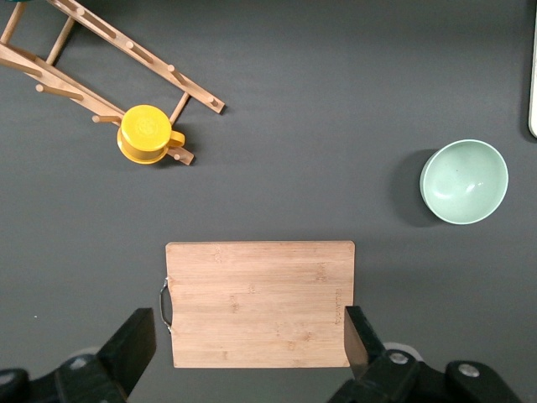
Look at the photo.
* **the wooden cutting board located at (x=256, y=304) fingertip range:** 43.5 cm.
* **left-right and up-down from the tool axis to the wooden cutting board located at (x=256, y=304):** 1.7 cm left / 15.2 cm down.
